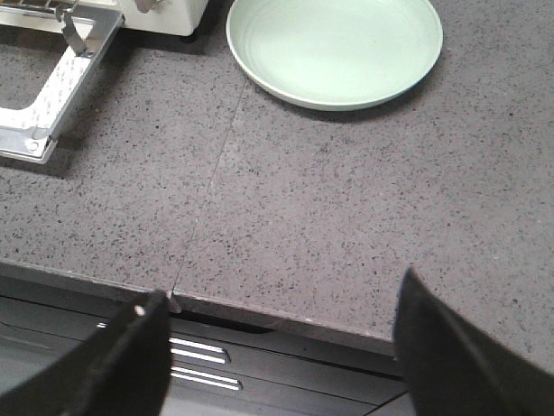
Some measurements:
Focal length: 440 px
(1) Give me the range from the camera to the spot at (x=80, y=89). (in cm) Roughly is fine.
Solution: Approximately 36 cm.
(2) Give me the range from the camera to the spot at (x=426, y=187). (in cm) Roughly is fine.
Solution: Approximately 35 cm.
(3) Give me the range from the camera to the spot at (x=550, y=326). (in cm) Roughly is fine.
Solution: Approximately 30 cm.
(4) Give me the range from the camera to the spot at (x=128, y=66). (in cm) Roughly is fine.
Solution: Approximately 42 cm.
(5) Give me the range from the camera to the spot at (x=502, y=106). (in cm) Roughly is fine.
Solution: Approximately 40 cm.
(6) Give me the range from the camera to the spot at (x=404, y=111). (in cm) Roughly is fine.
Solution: Approximately 39 cm.
